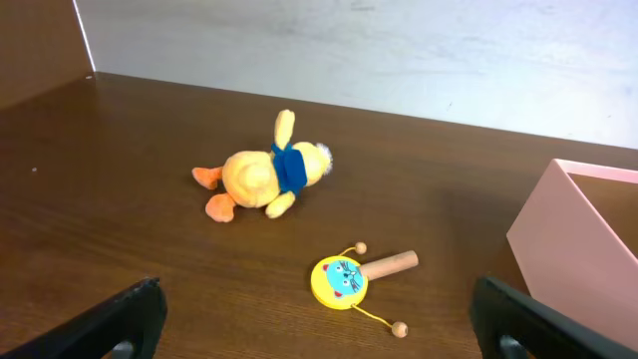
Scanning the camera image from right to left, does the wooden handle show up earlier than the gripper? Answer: Yes.
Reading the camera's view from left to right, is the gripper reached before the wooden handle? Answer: Yes.
